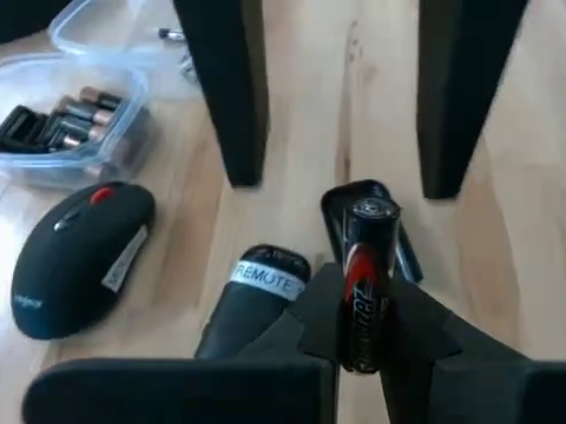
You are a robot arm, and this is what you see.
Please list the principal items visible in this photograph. Batteries, computer mouse, labelled black device, plastic container, gripper
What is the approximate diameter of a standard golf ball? Approximately 43 millimetres
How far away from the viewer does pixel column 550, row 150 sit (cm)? 23.3
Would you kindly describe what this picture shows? A black gripper is positioned above a wooden surface, with a battery between its parts and a computer mouse, a black device labelled "REMOTE" and a clear container of batteries nearby.
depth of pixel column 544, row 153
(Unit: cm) 23.3
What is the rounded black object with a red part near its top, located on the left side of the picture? It is a computer mouse.
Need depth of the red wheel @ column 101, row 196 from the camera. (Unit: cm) 24.9
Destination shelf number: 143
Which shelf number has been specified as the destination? The specified destination is shelf number 143.
